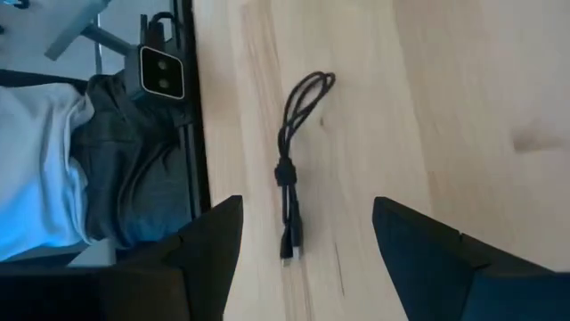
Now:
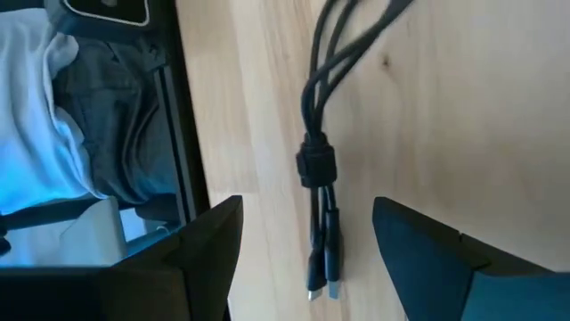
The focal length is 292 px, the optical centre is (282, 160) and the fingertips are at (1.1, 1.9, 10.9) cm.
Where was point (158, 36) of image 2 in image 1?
[187, 105]
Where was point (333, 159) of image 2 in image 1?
[294, 174]
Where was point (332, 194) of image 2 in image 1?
[295, 193]
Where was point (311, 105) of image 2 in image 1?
[283, 139]
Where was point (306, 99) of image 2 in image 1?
[280, 136]
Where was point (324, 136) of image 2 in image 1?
[290, 160]
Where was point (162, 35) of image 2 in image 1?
[189, 105]
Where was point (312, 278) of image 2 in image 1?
[283, 250]
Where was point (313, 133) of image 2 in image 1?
[283, 157]
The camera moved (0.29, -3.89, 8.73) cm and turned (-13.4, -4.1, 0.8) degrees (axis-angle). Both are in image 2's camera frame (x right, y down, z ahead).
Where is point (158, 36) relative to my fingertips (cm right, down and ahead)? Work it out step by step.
In image 1: (187, 105)
Lens distortion: small
With the camera's turn undone = (187, 105) rotated by (13.4, 4.1, -0.8) degrees = (202, 33)
Disparity in x = 202 − 158 = 44 px
Pixels from centre = 202 − 282 = -80 px
Depth = (focal length × move right − pixels from centre × move ahead) ÷ disparity = (292 × 0.29 − (-80) × 8.73) ÷ 44 = (84.68 − (-698.4)) ÷ 44 = 783.08 ÷ 44 = 17.8 cm
Right of the camera = (x − centre x) × depth ÷ focal length = (158 − 282) × 17.8 ÷ 292 = -7.6 cm
Down from the camera = (y − centre y) × depth ÷ focal length = (36 − 160) × 17.8 ÷ 292 = -7.6 cm
Offset = (right, down, depth) − fingertips = (-7.6, -7.6, 17.8) − (1.1, 1.9, 10.9) = (-8.7, -9.5, 6.9) cm
Between the fingers? no
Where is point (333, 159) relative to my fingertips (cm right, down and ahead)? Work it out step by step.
In image 1: (294, 174)
Lens distortion: small
With the camera's turn undone = (294, 174) rotated by (13.4, 4.1, -0.8) degrees = (315, 105)
Disparity in y = 105 − 159 = -54 px
Pixels from centre = 105 − 160 = -55 px
Depth = (focal length × move down − pixels from centre × move ahead) ÷ disparity = (292 × (-3.89) − (-55) × 8.73) ÷ (-54) = (-1135.88 − (-480.15)) ÷ (-54) = -655.73 ÷ (-54) = 12.1 cm
Right of the camera = (x − centre x) × depth ÷ focal length = (333 − 282) × 12.1 ÷ 292 = 2.1 cm
Down from the camera = (y − centre y) × depth ÷ focal length = (159 − 160) × 12.1 ÷ 292 = 0.0 cm
Offset = (right, down, depth) − fingertips = (2.1, 0.0, 12.1) − (1.1, 1.9, 10.9) = (1.0, -1.9, 1.2) cm
Between the fingers? no
